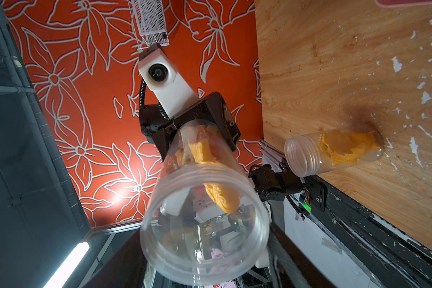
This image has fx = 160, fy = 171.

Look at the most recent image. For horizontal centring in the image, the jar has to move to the left.
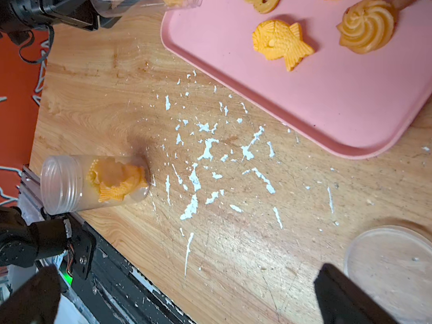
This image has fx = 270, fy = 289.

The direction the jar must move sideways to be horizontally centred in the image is right.
